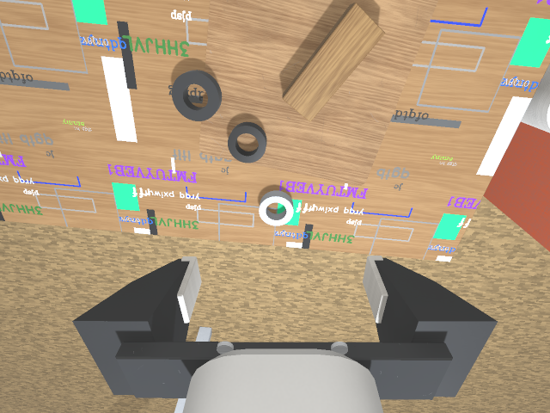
Prompt: Is the block seen at (333, 61) nearer than 0.8 meters to the camera or not? Answer in JSON.
Response: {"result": true}

Prompt: Is the surface at (284, 9) nearer than 0.1 meters to the camera or not? Answer in JSON.
Response: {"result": false}

Prompt: Is the surface at (117, 146) nearer than 0.2 meters to the camera or not? Answer in JSON.
Response: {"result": false}

Prompt: Is the surface at (351, 403) nearer than 0.03 meters to the camera or not? Answer in JSON.
Response: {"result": false}

